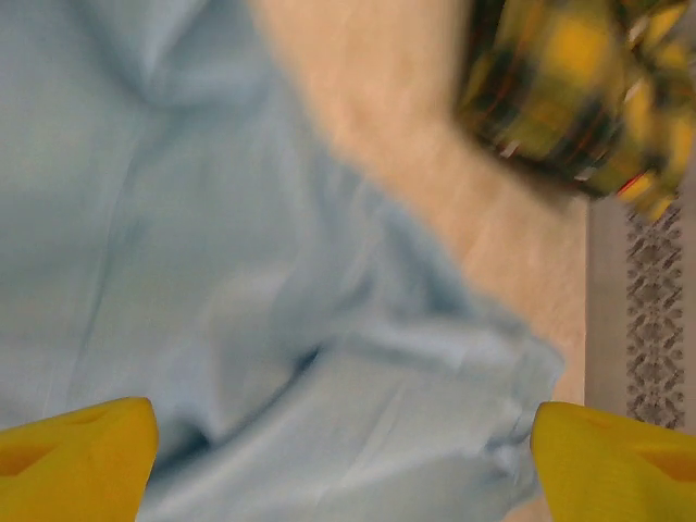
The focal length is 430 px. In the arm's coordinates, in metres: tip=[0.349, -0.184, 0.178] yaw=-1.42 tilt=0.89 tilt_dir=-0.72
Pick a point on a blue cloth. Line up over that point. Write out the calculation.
Blue cloth: at (199, 263)
Going straight down, the gripper lands at: (114, 347)
Error right in the image ≈ 0.043 m
Error up in the image ≈ 0.045 m
Image right, in the arm's axes = (cos(yaw), sin(yaw)) = (cos(-1.42), sin(-1.42)) = (0.150, -0.989)
Image up, in the arm's axes = (-sin(yaw), cos(yaw)) = (0.989, 0.150)
Move = error right · image right + error up · image up = 0.043 · (0.150, -0.989) + 0.045 · (0.989, 0.150) = (0.051, -0.036) m
Target = tip + move = (0.349, -0.184) + (0.051, -0.036) = (0.400, -0.220) m
Distance to move = √(0.051² + (-0.036)²) = 0.062 m
Lined up before the move (within 0.02 m)? 0.062 ≥ 0.02, so no
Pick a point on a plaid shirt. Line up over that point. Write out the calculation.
Plaid shirt: at (579, 89)
Going straight down, the gripper lands at: (114, 347)
Error right in the image ≈ 0.349 m
Error up in the image ≈ 0.215 m
Image right, in the arm's axes = (cos(yaw), sin(yaw)) = (cos(-1.42), sin(-1.42)) = (0.150, -0.989)
Image up, in the arm's axes = (-sin(yaw), cos(yaw)) = (0.989, 0.150)
Move = error right · image right + error up · image up = 0.349 · (0.150, -0.989) + 0.215 · (0.989, 0.150) = (0.265, -0.313) m
Target = tip + move = (0.349, -0.184) + (0.265, -0.313) = (0.614, -0.497) m
Distance to move = √(0.265² + (-0.313)²) = 0.410 m
Lined up before the move (within 0.02 m)? 0.410 ≥ 0.02, so no
